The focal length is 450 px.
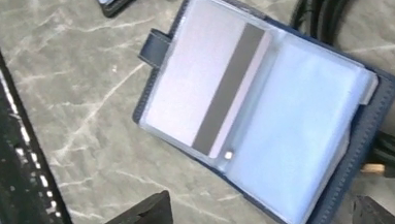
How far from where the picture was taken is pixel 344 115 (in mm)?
223

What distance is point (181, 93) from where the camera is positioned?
293mm

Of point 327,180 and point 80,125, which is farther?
point 80,125

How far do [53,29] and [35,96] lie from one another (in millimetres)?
54

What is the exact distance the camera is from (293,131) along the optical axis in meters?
0.245

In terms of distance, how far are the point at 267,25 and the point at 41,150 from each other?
0.209 m

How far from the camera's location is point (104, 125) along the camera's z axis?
0.343 meters

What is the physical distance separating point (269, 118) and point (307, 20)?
61 millimetres

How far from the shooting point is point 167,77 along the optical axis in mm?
297

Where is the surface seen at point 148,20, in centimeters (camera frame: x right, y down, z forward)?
(-3.2, -6.3, 32.9)

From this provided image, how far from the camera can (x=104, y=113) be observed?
1.128 ft

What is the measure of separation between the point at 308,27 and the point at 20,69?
241 millimetres

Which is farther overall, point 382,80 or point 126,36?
point 126,36

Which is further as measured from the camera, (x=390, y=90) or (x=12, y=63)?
(x=12, y=63)

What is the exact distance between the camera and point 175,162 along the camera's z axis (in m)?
0.312

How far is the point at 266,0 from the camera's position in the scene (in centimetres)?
28.5

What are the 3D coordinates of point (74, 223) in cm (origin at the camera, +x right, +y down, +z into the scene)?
(-9.1, 8.5, 35.3)
